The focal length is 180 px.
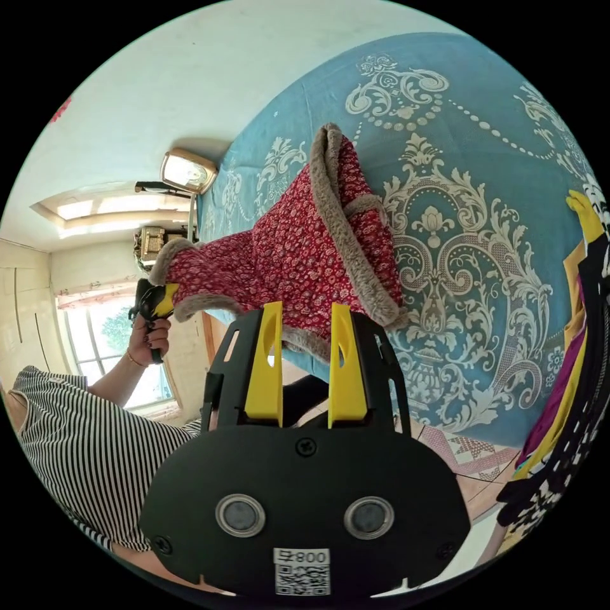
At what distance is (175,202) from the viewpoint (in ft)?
4.158

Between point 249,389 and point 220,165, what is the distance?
1.099m

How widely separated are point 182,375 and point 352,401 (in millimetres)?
3729

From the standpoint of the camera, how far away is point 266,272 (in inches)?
12.73

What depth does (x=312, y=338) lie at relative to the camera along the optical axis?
24.5cm

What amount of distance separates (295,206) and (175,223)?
7.547ft

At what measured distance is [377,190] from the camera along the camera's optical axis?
22.4cm

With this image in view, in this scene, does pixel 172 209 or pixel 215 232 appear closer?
pixel 215 232

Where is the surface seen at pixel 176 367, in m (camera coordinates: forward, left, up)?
(2.604, 2.391, -1.027)

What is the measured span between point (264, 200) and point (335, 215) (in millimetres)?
350

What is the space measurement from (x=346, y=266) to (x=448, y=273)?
0.439 ft

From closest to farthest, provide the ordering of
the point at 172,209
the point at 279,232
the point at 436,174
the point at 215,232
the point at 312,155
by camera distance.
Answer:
the point at 436,174
the point at 312,155
the point at 279,232
the point at 215,232
the point at 172,209

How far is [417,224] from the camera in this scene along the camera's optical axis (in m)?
0.197

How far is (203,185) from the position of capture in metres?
0.816

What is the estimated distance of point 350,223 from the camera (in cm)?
22.4

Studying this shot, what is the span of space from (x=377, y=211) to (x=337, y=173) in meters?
0.082

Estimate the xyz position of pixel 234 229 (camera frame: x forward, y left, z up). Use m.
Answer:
(0.613, 0.287, 0.312)

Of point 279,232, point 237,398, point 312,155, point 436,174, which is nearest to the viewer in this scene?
point 237,398

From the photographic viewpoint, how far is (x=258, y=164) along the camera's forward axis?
0.447 metres

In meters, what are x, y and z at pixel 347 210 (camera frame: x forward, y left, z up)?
(0.220, -0.054, 0.139)

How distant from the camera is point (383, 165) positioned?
207 mm

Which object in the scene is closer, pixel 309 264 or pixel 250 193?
pixel 309 264

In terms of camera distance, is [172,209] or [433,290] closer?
[433,290]
